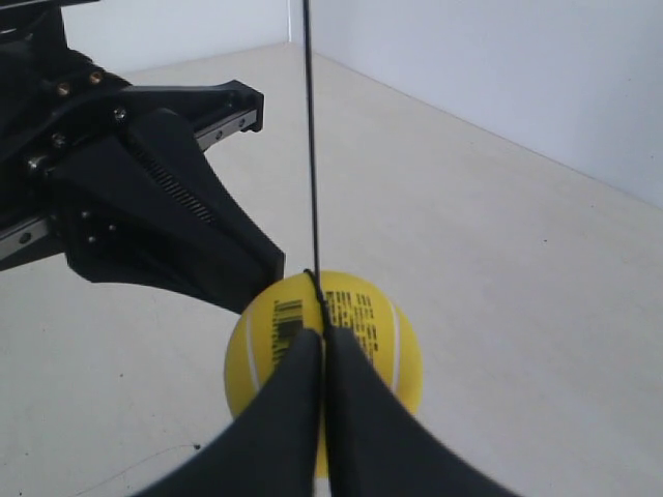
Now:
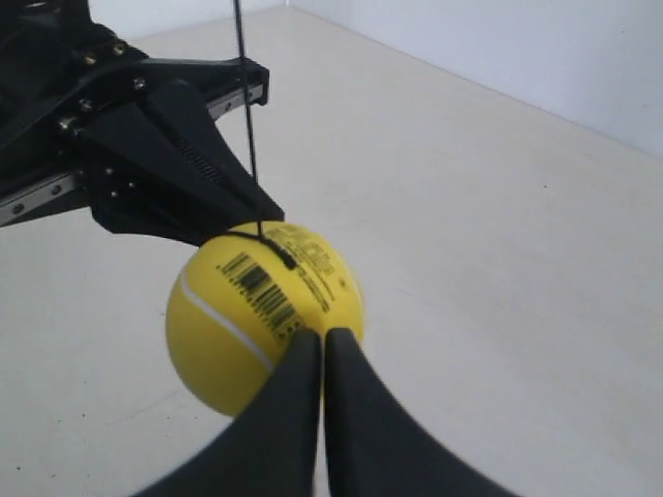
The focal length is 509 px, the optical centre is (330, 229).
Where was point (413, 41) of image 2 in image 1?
[412, 83]
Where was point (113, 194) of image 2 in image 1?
moved
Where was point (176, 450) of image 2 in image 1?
out of view
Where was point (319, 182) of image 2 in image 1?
[306, 229]
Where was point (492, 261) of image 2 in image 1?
[486, 323]
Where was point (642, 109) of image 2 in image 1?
[648, 161]
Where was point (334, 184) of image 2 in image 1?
[321, 231]
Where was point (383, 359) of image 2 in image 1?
hidden
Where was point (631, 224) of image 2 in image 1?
[636, 285]
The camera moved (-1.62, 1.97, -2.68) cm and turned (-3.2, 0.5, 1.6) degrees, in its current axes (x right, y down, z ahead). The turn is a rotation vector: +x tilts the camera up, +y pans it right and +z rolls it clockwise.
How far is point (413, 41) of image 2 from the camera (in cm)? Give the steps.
Same point in image 1: (412, 83)
Lens distortion: small
Without the rotation = (412, 83) rotated by (3.2, -0.5, -1.6) degrees = (404, 50)
Parallax in x = 404 − 413 = -9 px, too small to triangulate
Depth ≈ 74.0 cm
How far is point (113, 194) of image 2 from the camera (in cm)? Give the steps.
Same point in image 1: it moved, so can't triangulate
Depth ≈ 18.5 cm
